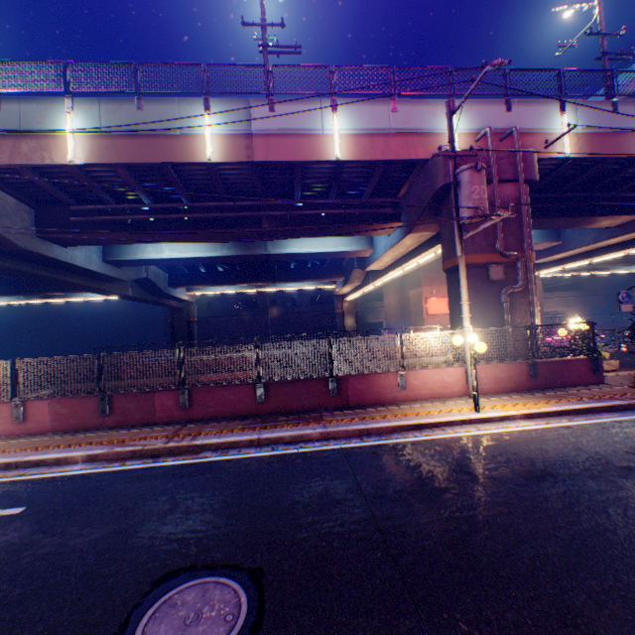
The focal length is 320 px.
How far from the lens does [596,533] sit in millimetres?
4000

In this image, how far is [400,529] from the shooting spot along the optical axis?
432 cm

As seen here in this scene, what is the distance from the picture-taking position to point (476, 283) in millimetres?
12414

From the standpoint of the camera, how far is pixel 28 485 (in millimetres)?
6441

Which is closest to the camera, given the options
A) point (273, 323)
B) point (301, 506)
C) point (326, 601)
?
point (326, 601)

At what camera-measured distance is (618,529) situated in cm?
405

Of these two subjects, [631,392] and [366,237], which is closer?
[631,392]

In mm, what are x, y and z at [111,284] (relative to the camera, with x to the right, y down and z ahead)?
(-15360, -2480, 23688)

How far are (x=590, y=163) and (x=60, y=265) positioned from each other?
1080 inches

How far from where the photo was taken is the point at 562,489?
5047mm

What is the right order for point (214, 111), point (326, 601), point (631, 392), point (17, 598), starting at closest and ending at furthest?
point (326, 601) < point (17, 598) < point (631, 392) < point (214, 111)

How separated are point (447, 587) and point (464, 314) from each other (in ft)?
27.7

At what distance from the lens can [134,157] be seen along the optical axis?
12.1 m

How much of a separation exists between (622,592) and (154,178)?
55.8 ft

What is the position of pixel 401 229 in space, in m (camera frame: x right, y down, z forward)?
(4.38, -4.59, 16.59)

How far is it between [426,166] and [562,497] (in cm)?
1253

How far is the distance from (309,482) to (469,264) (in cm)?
1031

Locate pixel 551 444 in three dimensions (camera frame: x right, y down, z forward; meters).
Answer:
(5.01, 2.73, 6.81)

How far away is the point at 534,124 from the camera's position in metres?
13.7

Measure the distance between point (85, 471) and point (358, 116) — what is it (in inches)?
578

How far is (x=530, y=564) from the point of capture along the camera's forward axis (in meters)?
3.57

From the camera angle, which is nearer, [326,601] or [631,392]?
[326,601]

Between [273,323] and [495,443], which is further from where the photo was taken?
[273,323]
